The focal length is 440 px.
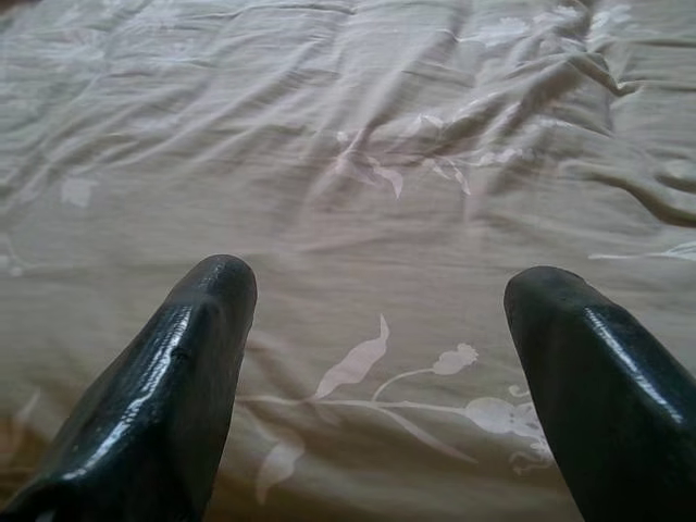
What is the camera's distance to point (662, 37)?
482 millimetres

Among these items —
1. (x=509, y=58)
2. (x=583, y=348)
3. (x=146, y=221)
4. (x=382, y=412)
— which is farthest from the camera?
(x=509, y=58)

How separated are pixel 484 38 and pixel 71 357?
524 millimetres

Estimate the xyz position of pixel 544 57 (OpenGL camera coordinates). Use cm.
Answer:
(20.6, 21.9, -46.3)

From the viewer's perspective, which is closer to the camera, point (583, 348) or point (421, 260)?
point (583, 348)

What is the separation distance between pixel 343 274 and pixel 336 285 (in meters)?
0.011

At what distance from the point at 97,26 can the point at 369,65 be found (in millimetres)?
378

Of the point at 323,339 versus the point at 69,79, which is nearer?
the point at 323,339

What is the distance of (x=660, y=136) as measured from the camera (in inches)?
15.72

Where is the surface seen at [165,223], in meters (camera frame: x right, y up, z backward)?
(-0.160, 0.033, -0.373)

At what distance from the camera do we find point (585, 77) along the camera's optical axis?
1.453ft

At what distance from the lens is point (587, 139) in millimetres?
398

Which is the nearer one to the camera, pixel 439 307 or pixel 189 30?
pixel 439 307

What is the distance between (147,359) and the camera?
0.202 ft

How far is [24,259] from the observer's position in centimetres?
36.1

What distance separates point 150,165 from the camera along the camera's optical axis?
41.3 centimetres

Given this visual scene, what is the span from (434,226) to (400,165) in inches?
2.91

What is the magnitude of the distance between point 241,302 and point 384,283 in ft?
0.791

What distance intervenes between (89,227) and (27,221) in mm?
61

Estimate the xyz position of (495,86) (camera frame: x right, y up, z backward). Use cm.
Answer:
(14.6, 17.9, -44.3)

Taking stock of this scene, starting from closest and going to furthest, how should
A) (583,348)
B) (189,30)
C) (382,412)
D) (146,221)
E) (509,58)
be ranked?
(583,348) → (382,412) → (146,221) → (509,58) → (189,30)

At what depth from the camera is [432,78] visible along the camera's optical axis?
463 millimetres

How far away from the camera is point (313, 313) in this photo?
0.319m
